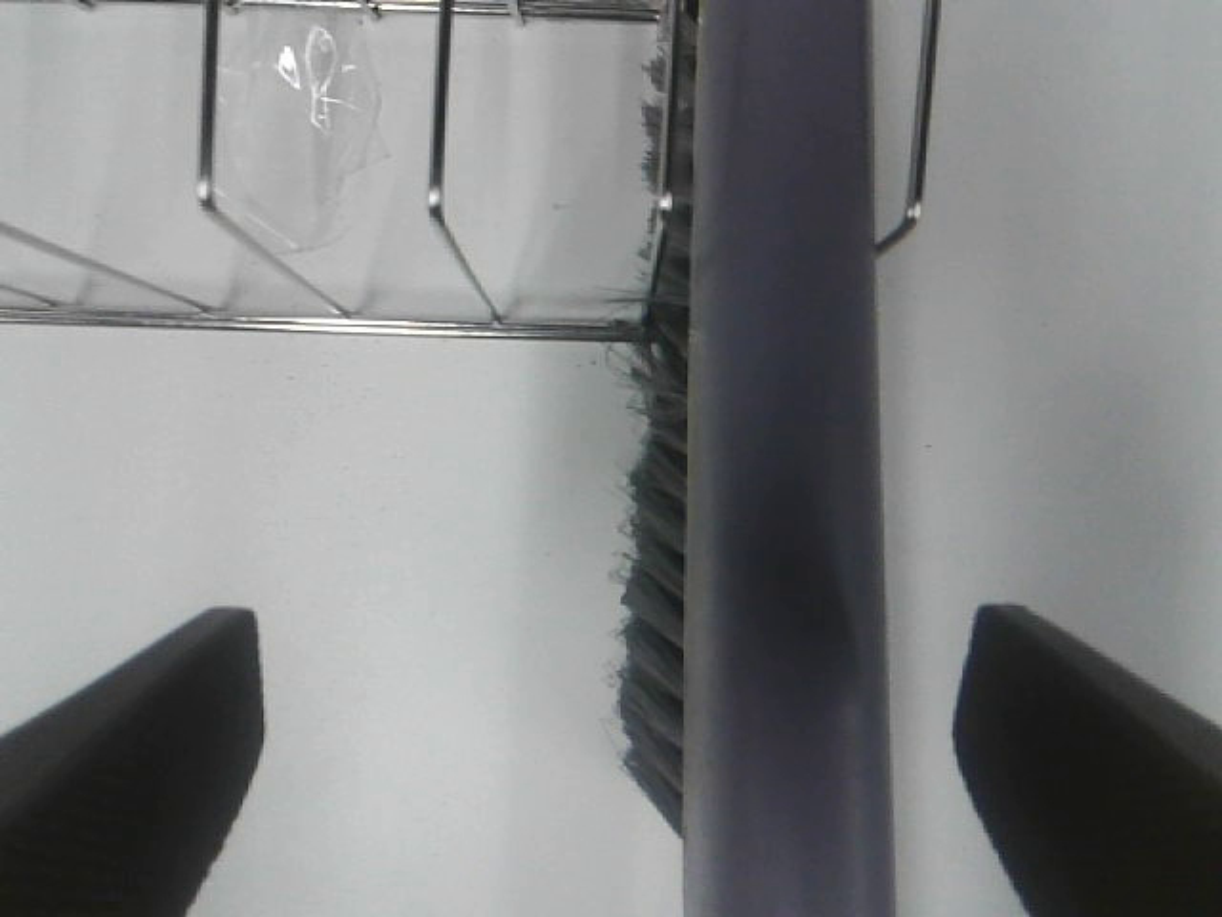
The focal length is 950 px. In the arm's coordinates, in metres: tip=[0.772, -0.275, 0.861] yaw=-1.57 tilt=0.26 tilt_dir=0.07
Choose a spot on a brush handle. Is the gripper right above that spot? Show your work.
Brush handle: at (787, 759)
Where the gripper would land: (608, 486)
Gap right in the picture ≈ 0.026 m
Gap up in the picture ≈ -0.022 m
Picture right, in the arm's axes = (cos(yaw), sin(yaw)) = (cos(-1.57), sin(-1.57)) = (0.001, -1.000)
Picture up, in the arm's axes = (-sin(yaw), cos(yaw)) = (1.000, 0.001)
Move = gap right × picture right + gap up × picture up = 0.026 × (0.001, -1.000) + (-0.022) × (1.000, 0.001) = (-0.022, -0.026) m
Target = tip + move = (0.772, -0.275) + (-0.022, -0.026) = (0.750, -0.301) m
Distance to move = √((-0.022)² + (-0.026)²) = 0.034 m
Lined up (within 0.02 m)? 0.034 ≥ 0.02, so no
